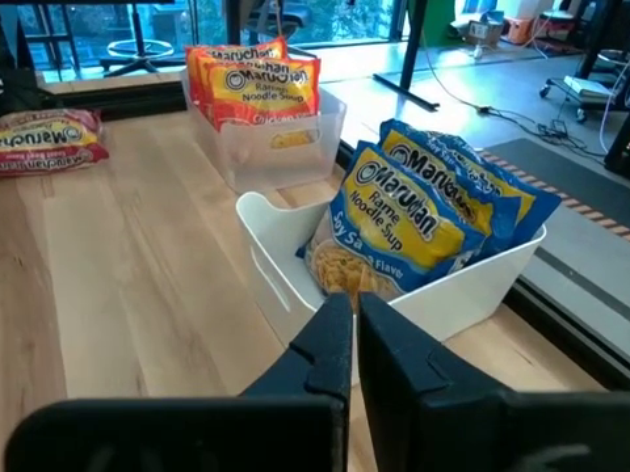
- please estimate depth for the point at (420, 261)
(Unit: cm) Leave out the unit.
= 25.6
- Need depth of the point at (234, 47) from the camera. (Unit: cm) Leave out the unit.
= 52.3
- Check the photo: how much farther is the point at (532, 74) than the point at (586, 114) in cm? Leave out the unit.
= 69.9
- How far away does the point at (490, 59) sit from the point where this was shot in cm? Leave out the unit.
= 414.7
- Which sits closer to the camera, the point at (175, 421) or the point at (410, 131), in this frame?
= point at (175, 421)
